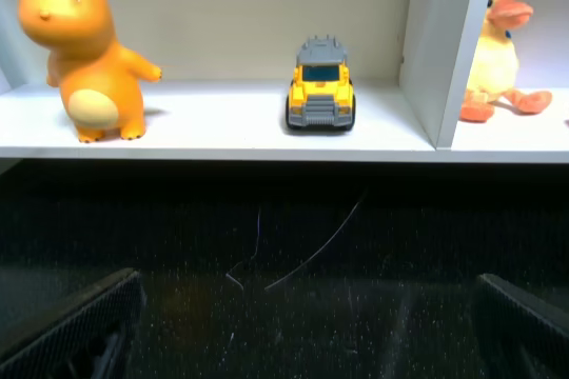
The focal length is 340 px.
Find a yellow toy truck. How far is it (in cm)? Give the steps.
Location: (321, 99)
Edges: (291, 83), (352, 83)
Span in the image = 352 - 291 = 61 px
True span: about 5.4 cm
Depth = focal length * true span / span in the image = 340 * 5.4 / 61 = 30.1 cm
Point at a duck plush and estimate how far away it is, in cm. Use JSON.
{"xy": [490, 84], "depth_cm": 33.6}
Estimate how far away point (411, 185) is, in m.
0.413
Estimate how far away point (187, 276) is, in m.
0.303
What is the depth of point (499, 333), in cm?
8.3
